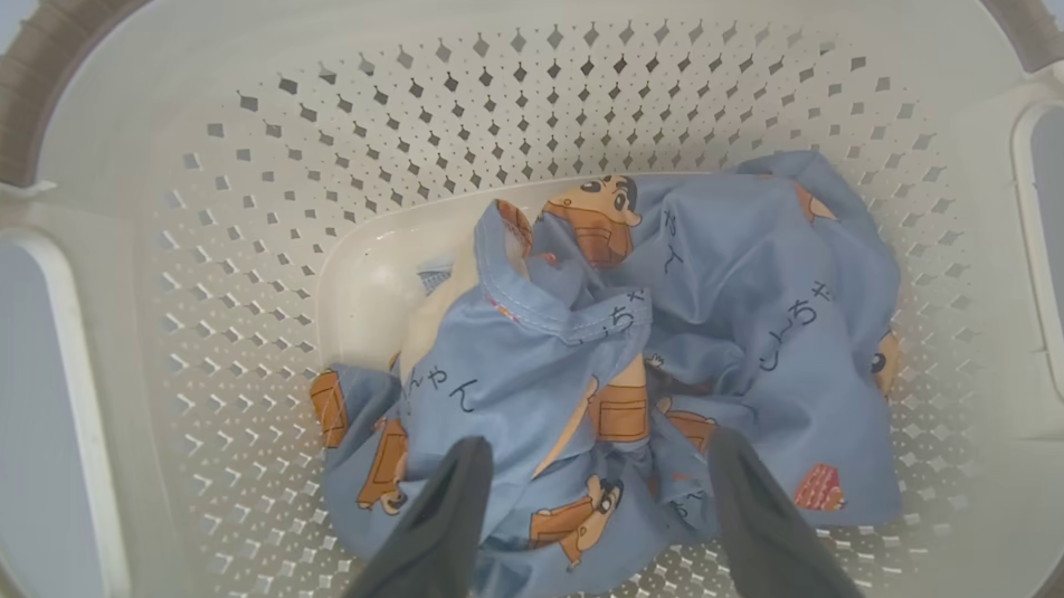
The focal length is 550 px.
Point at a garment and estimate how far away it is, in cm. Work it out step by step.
Location: (643, 321)
Edge pixels: (327, 445), (889, 320)
Apparent size = √((889 − 327)² + (445 − 320)²) = 576 px
Real size ≈ 22.2 cm
Depth = focal length × real size / apparent size = 550 × 22.2 / 576 = 21.2 cm
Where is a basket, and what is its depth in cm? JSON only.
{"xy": [260, 120], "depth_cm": 16.6}
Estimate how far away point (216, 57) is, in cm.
14.1
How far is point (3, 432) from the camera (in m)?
0.223
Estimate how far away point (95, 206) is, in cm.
13.2
